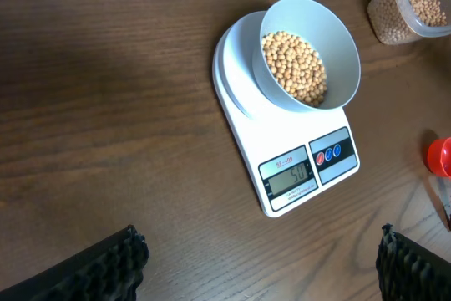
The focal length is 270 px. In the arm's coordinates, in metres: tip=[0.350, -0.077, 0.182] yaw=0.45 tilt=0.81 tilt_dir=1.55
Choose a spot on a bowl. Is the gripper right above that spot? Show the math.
Bowl: at (337, 50)
Where the gripper would land: (176, 228)
Error right in the picture ≈ 0.151 m
Error up in the picture ≈ 0.198 m
Picture right, in the arm's axes = (cos(yaw), sin(yaw)) = (cos(0.45), sin(0.45)) = (0.900, 0.435)
Picture up, in the arm's axes = (-sin(yaw), cos(yaw)) = (-0.435, 0.900)
Move = error right × picture right + error up × picture up = 0.151 × (0.900, 0.435) + 0.198 × (-0.435, 0.900) = (0.050, 0.244) m
Target = tip + move = (0.350, -0.077) + (0.050, 0.244) = (0.400, 0.167) m
Length of the move = √(0.050² + 0.244²) = 0.249 m
Lined up (within 0.02 m)? 0.249 ≥ 0.02, so no
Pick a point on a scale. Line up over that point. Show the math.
Scale: at (246, 142)
Where the gripper would land: (176, 228)
Error right in the picture ≈ 0.061 m
Error up in the picture ≈ 0.089 m
Picture right, in the arm's axes = (cos(yaw), sin(yaw)) = (cos(0.45), sin(0.45)) = (0.900, 0.435)
Picture up, in the arm's axes = (-sin(yaw), cos(yaw)) = (-0.435, 0.900)
Move = error right × picture right + error up × picture up = 0.061 × (0.900, 0.435) + 0.089 × (-0.435, 0.900) = (0.016, 0.107) m
Target = tip + move = (0.350, -0.077) + (0.016, 0.107) = (0.366, 0.030) m
Length of the move = √(0.016² + 0.107²) = 0.108 m
Already lined up (within 0.02 m)? 0.108 ≥ 0.02, so no
